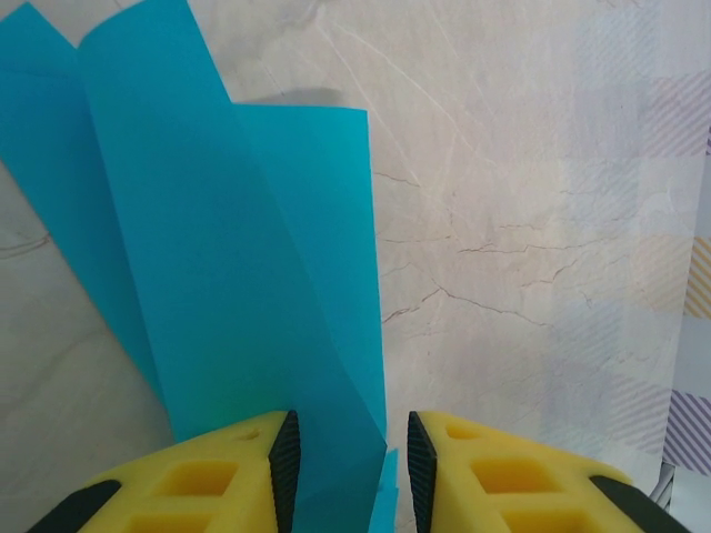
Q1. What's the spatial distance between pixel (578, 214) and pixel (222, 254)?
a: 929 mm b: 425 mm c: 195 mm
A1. c

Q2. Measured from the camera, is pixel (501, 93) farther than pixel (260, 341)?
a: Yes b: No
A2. a

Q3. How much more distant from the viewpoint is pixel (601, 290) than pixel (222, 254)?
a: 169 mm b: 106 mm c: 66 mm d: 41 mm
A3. a

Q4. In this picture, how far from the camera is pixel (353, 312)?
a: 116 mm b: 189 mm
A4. a

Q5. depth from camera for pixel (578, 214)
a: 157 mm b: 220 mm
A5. b

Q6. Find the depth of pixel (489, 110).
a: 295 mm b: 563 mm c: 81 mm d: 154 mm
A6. d

